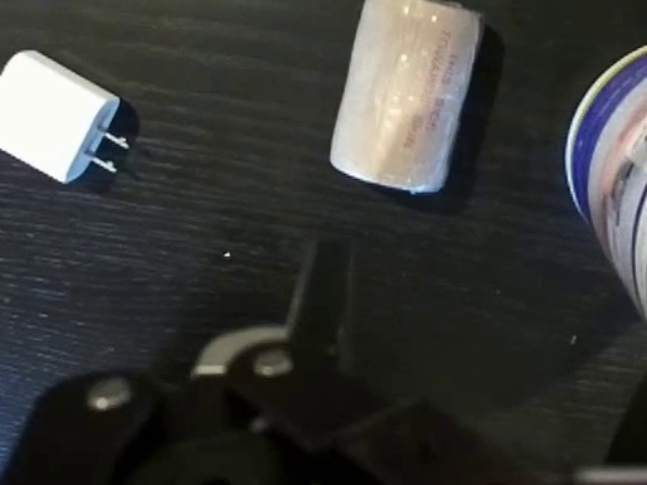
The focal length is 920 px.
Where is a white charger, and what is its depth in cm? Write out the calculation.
Position in the image: (45, 116)
Endpoints: (19, 159), (68, 70)
Size in pixels = √((68 - 19)² + (159 - 70)²) = 102 px
Real size ≈ 4.4 cm
Distance = focal length · real size / size in pixels = 920 · 4.4 / 102 = 39.7 cm
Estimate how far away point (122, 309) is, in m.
0.442
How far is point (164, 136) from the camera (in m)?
0.425
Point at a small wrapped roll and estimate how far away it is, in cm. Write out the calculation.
Position in the image: (405, 90)
Endpoints: (347, 77), (463, 106)
Size in pixels = √((463 - 347)² + (106 - 77)²) = 120 px
Real size ≈ 4.9 cm
Distance = focal length · real size / size in pixels = 920 · 4.9 / 120 = 37.6 cm
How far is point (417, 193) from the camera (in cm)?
42.8
